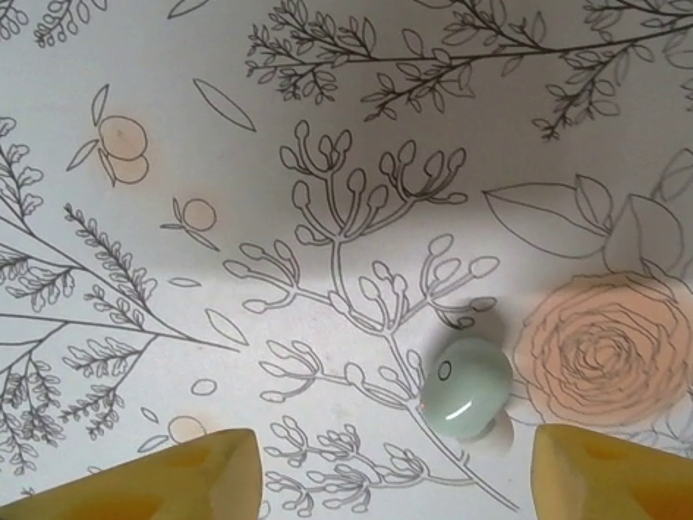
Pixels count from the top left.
<question>Grasp planning: width of the loose earbud at (468, 387) in inches?</question>
<answer>0.7</answer>
<question>Any idea how far the loose earbud at (468, 387) is from the tabletop at (136, 31) in inches?</question>
<answer>3.6</answer>
<question>How far away does the loose earbud at (468, 387) sit from the point where this was shot in inches?</question>
<answer>4.4</answer>
<question>Estimate the distance between the camera and the tabletop at (136, 31). In inches, please.</question>
<answer>4.1</answer>
